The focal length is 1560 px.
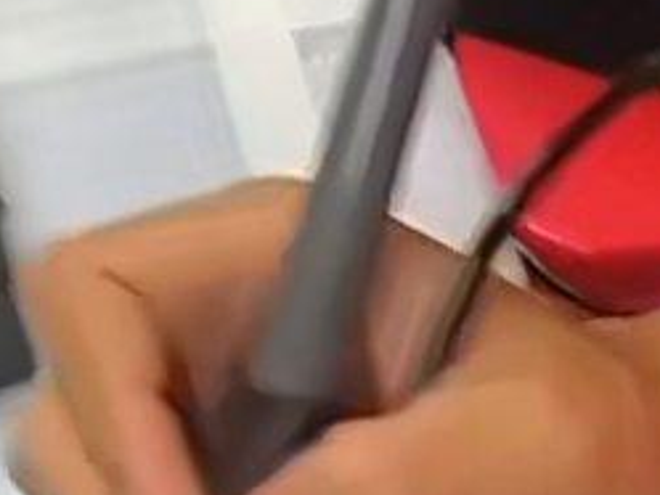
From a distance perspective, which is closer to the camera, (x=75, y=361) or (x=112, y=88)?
(x=75, y=361)

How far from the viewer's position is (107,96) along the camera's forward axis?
380 mm

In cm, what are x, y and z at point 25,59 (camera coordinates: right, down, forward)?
(-7.4, -4.6, 37.6)

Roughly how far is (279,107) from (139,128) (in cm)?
3.5

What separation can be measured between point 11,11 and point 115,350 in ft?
0.598

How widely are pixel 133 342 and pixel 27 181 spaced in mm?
165

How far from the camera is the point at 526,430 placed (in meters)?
0.221

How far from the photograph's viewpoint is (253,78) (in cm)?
38.7

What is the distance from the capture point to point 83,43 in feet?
1.246

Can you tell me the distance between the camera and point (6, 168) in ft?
1.245

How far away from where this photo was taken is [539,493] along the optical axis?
0.220m

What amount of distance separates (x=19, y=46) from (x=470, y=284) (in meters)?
0.171

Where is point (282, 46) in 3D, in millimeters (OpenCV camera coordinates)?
(-12, -50, 385)

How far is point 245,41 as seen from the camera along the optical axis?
38.6 cm

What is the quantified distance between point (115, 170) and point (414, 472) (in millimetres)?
194

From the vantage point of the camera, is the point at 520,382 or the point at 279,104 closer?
the point at 520,382

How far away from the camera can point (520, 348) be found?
24.1cm

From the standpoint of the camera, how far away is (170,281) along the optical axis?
23.3cm

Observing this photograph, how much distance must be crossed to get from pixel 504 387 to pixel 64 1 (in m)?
0.202

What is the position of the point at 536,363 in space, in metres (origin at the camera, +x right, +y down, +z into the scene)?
(0.030, 0.017, 0.237)
